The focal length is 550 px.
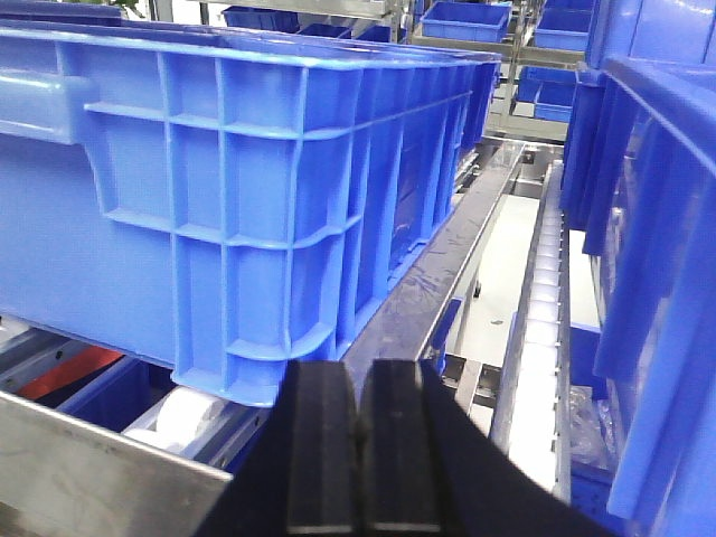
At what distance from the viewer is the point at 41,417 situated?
232mm

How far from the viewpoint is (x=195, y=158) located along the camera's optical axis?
0.239 metres

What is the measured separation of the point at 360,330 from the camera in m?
0.337

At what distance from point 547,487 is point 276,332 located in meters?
0.154

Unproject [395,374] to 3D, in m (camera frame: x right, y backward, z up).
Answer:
(0.007, -0.105, -0.024)

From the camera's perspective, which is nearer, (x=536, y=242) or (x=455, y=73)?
(x=455, y=73)

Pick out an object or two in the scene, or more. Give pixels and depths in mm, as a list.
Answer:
- large blue crate [224,169]: 230 mm
- roller track [543,292]: 483 mm

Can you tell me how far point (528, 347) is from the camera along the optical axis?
0.389 metres

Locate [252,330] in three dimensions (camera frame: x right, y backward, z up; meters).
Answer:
(-0.051, -0.266, -0.039)

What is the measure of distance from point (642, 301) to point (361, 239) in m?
0.154

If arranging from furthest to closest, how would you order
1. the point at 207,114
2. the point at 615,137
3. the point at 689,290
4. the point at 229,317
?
the point at 615,137, the point at 229,317, the point at 207,114, the point at 689,290

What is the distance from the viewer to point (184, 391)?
0.952 feet

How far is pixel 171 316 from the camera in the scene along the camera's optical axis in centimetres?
28.1

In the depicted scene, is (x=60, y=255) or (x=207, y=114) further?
(x=60, y=255)

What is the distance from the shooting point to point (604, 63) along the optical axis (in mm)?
534

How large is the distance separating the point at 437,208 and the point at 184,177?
34.4 cm

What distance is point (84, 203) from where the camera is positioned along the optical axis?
0.272 m

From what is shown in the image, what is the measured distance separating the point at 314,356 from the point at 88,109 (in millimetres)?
157
